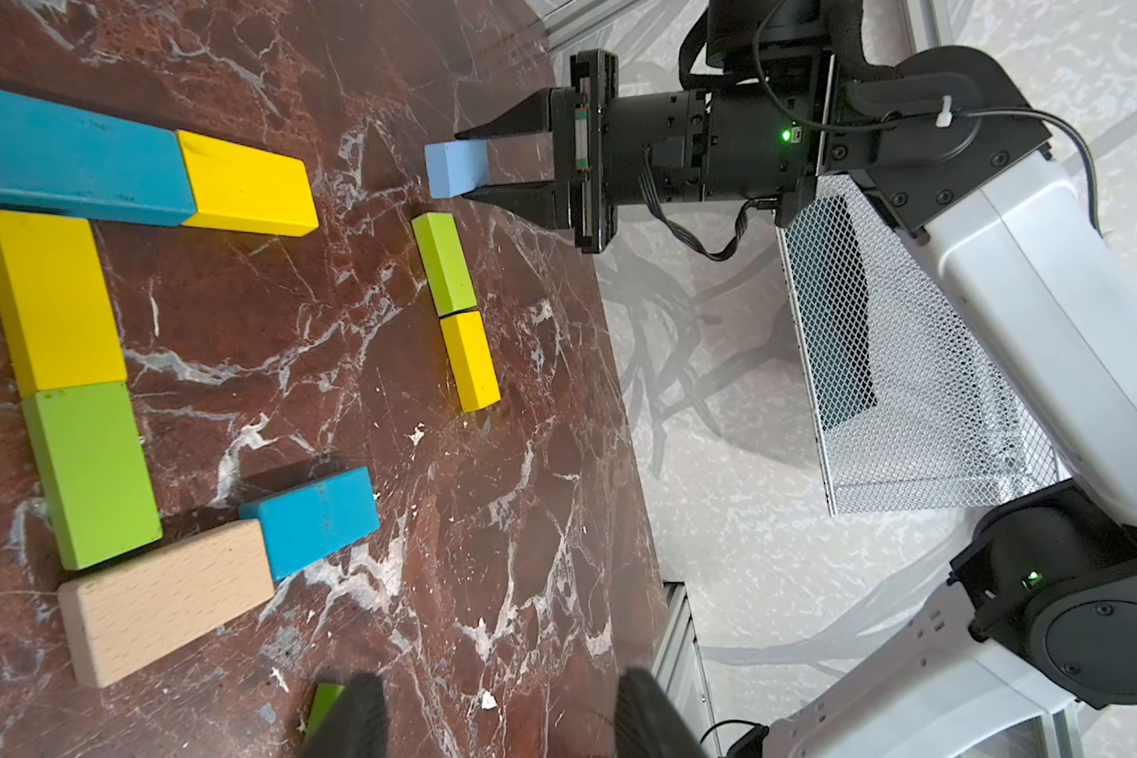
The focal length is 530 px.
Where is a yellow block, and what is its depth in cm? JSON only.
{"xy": [250, 188], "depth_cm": 22.3}
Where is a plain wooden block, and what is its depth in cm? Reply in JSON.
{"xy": [161, 598], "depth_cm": 16.9}
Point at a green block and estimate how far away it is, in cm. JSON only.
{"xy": [83, 430], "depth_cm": 16.0}
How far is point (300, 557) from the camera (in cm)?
21.4
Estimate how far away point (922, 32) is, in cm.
52.8
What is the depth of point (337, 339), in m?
0.272
